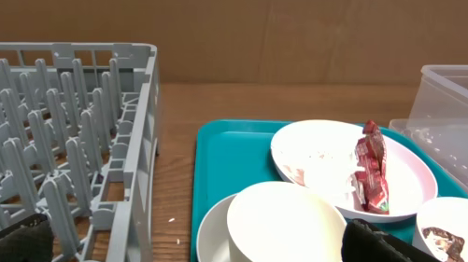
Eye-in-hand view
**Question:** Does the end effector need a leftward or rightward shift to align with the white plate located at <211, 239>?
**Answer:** That's right.

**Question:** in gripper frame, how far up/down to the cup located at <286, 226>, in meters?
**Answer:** The up/down move of the end effector in its own frame that lines it up with the cup located at <286, 226> is 0.073m down.

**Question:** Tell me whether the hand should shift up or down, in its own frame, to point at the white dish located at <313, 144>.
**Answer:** It's down.

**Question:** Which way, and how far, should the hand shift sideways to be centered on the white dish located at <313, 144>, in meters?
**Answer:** 0.159m to the right.

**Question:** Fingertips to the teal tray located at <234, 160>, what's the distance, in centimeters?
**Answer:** approx 30.4cm

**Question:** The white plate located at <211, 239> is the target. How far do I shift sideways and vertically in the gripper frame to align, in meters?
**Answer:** Go 0.012m to the right and 0.126m down.

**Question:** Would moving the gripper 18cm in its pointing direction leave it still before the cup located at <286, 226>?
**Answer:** no

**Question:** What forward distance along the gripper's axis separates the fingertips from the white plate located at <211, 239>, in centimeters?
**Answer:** I'd say 11.5cm.

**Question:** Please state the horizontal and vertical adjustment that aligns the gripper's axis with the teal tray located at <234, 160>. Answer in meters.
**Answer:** The gripper should go 0.046m to the right and 0.144m down.

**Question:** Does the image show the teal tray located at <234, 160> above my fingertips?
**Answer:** Yes.

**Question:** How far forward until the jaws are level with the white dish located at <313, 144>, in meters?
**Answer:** The white dish located at <313, 144>: 0.293m.

